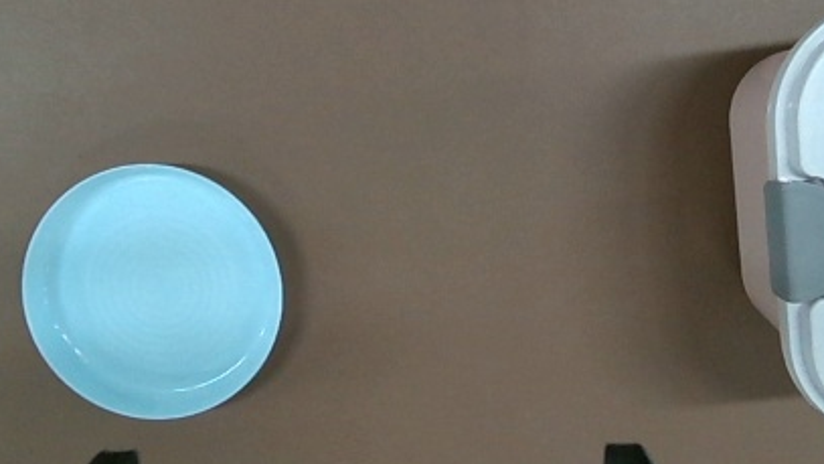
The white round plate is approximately 18.4 cm in width.
